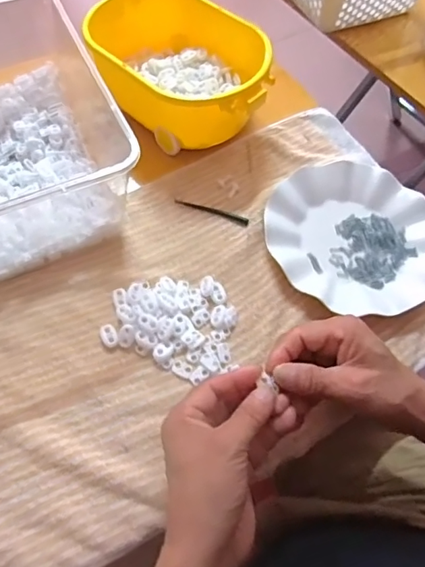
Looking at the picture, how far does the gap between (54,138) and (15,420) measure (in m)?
0.315

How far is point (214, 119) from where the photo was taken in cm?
52.3

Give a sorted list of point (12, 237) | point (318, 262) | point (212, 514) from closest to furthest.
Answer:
point (212, 514), point (12, 237), point (318, 262)

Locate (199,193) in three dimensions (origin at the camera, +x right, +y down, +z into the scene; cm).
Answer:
(-1.6, -10.6, 56.2)

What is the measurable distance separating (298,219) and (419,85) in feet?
1.063

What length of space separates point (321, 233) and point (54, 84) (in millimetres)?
371

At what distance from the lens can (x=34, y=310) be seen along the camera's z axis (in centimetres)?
48.6

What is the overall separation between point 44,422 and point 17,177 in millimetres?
275

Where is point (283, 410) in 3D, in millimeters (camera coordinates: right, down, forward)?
(53, 94, 404)

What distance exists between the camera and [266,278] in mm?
515

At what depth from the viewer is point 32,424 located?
438 millimetres

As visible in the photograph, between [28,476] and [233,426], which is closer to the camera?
[233,426]

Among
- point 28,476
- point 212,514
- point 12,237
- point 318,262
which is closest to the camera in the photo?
point 212,514

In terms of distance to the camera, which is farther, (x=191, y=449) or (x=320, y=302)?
(x=320, y=302)

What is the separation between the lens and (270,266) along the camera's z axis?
51.9 cm

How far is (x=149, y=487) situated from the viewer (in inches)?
16.90

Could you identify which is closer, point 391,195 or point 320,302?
point 320,302

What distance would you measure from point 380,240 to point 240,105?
211 millimetres

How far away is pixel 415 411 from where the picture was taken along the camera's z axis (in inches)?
15.73

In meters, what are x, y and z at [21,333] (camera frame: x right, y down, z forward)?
(-0.185, 0.046, 0.475)

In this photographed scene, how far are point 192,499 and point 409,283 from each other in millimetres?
299

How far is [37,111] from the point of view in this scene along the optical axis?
565 millimetres

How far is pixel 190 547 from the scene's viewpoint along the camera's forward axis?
337 mm
